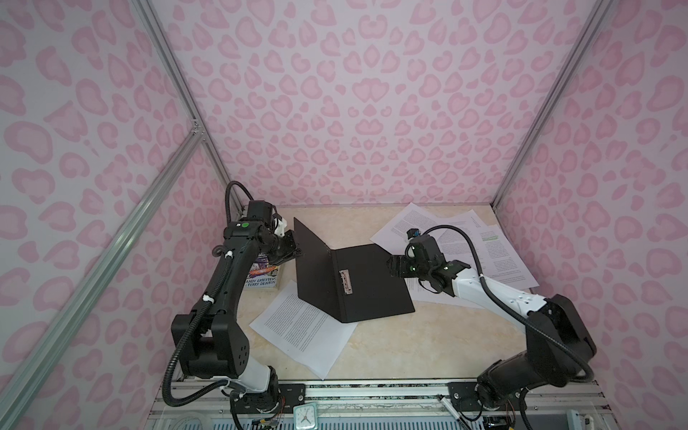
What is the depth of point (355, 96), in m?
0.91
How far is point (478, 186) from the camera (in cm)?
120.2
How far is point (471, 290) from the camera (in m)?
0.58
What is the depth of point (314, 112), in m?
0.94
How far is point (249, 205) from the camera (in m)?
0.66
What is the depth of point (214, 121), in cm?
95.3
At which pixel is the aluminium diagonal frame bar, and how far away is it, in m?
(106, 253), 0.595 m
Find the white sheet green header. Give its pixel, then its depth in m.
(506, 264), 1.030 m
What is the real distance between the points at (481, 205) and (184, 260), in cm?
123.2
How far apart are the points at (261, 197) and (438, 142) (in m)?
0.80
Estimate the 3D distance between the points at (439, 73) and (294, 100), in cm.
48.4
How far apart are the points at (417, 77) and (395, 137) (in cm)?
21.3
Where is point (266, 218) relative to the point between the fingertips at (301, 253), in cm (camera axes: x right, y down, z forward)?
-6.0, -10.3, -15.4
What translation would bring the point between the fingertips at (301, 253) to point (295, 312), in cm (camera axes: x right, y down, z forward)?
-3.7, 21.0, 7.8
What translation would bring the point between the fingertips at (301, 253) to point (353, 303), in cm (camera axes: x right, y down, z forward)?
16.0, 18.0, 8.8
